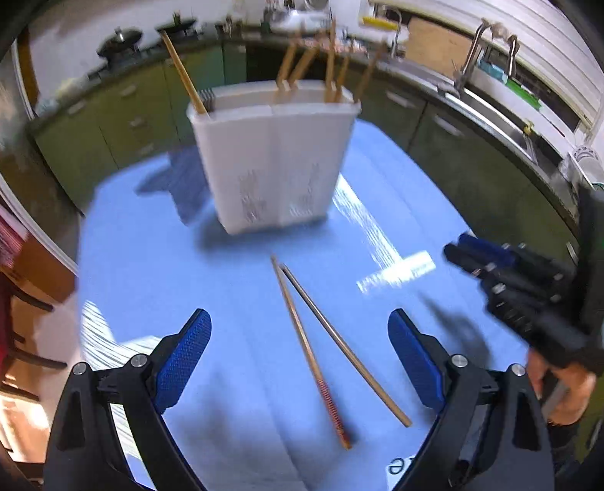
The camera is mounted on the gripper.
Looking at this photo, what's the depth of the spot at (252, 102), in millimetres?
198 millimetres, roughly.
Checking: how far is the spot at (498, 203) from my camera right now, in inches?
About 21.7 inches from the camera.
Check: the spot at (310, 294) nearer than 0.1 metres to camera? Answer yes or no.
no
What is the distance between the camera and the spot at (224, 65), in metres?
It's 1.158 metres away.
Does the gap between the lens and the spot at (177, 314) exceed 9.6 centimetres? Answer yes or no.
yes
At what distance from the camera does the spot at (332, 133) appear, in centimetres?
It's about 19.2 centimetres away.
